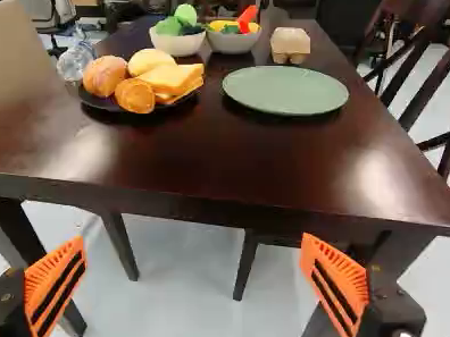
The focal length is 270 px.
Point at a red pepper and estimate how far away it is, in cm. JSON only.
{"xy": [247, 17], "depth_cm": 80.9}
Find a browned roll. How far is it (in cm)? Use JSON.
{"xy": [105, 75], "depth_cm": 54.6}
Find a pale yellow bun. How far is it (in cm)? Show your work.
Position in the image: (151, 61)
Endpoints: (128, 66), (168, 54)
Apparent span = sqrt((168 - 128)^2 + (66 - 54)^2) = 42 px
True span ≈ 9.8 cm
Depth = focal length * true span / apparent span = 270 * 9.8 / 42 = 63.0 cm
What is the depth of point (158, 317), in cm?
87.6
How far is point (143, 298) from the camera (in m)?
0.922
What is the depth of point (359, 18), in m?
2.739
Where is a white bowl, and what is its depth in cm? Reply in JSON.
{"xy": [176, 45], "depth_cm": 74.0}
